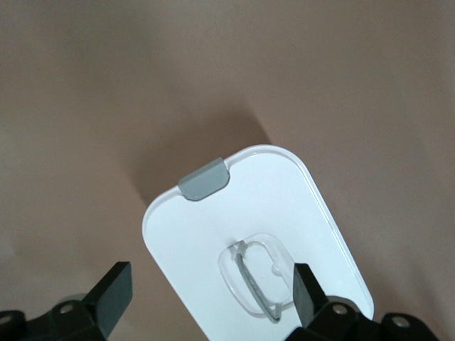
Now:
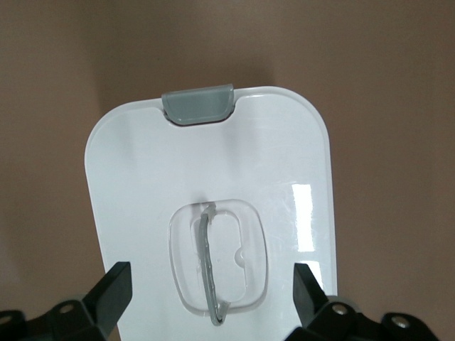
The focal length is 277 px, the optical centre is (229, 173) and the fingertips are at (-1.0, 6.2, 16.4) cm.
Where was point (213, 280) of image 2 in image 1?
[262, 292]
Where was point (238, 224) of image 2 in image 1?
[265, 249]
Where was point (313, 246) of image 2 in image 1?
[324, 245]
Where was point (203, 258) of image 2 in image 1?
[248, 283]
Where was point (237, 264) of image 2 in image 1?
[276, 275]
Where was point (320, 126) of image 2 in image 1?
[297, 163]
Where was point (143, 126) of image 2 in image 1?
[175, 210]
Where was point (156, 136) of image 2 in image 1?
[185, 213]
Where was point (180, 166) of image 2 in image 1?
[209, 226]
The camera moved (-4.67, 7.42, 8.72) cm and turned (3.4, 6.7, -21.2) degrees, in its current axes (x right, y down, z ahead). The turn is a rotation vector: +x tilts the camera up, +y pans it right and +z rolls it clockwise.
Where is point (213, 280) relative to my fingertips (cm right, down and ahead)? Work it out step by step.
Match in image 1: (262, 292)
Lens distortion: small
Corrected for the turn = (262, 292) rotated by (-3.4, -6.7, 21.2) degrees = (181, 310)
Parallax in x = 181 − 213 = -32 px
Pixels from centre = 181 − 229 = -48 px
Depth = (focal length × move right − pixels from centre × move ahead) ÷ parallax = (277 × (-4.67) − (-48) × 8.72) ÷ (-32) = (-1293.59 − (-418.56)) ÷ (-32) = -875.03 ÷ (-32) = 27.3 cm
Right of the camera = (x − centre x) × depth ÷ focal length = (213 − 229) × 27.3 ÷ 277 = -1.6 cm
Down from the camera = (y − centre y) × depth ÷ focal length = (280 − 173) × 27.3 ÷ 277 = 10.5 cm
Offset = (right, down, depth) − fingertips = (-1.6, 10.5, 27.3) − (-1.0, 6.2, 16.4) = (-0.6, 4.3, 10.9) cm
Would the fingertips close on that exact spot? no
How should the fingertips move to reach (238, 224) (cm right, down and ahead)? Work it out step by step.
Match in image 1: (265, 249)
Lens distortion: small
Corrected for the turn = (265, 249) rotated by (-3.4, -6.7, 21.2) degrees = (200, 269)
Parallax in y = 269 − 224 = 45 px
Pixels from centre = 269 − 173 = 96 px
Depth = (focal length × move down − pixels from centre × move ahead) ÷ parallax = (277 × 7.42 − 96 × 8.72) ÷ 45 = (2055.34 − 837.12) ÷ 45 = 1218.22 ÷ 45 = 27.1 cm
Right of the camera = (x − centre x) × depth ÷ focal length = (238 − 229) × 27.1 ÷ 277 = 0.9 cm
Down from the camera = (y − centre y) × depth ÷ focal length = (224 − 173) × 27.1 ÷ 277 = 5.0 cm
Offset = (right, down, depth) − fingertips = (0.9, 5.0, 27.1) − (-1.0, 6.2, 16.4) = (1.9, -1.2, 10.7) cm
Would the fingertips close on that exact spot? no
